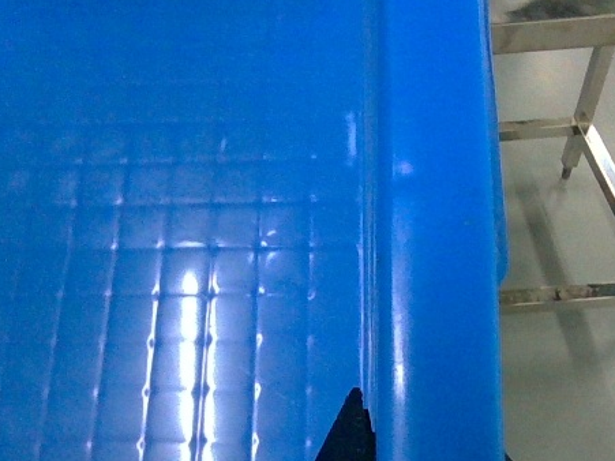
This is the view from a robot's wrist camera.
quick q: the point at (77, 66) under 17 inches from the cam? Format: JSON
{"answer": true}
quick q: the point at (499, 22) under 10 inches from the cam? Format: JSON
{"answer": false}
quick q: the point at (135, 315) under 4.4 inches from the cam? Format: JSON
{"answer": false}
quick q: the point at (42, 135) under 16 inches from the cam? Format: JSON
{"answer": true}
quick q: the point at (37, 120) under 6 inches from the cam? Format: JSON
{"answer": false}
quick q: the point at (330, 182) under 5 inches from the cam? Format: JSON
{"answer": false}
